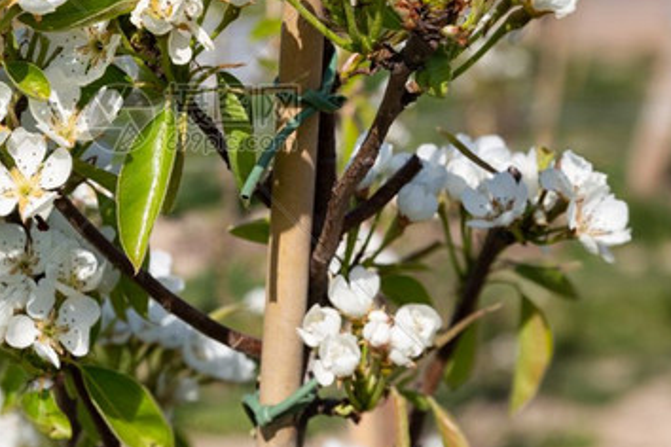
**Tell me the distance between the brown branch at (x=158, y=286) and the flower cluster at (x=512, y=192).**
12.3 cm.

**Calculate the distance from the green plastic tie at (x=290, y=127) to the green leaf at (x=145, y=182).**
4.9 cm.

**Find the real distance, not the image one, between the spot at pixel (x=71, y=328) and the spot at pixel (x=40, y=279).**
1.9 cm.

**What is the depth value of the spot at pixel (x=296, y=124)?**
55.0 cm.

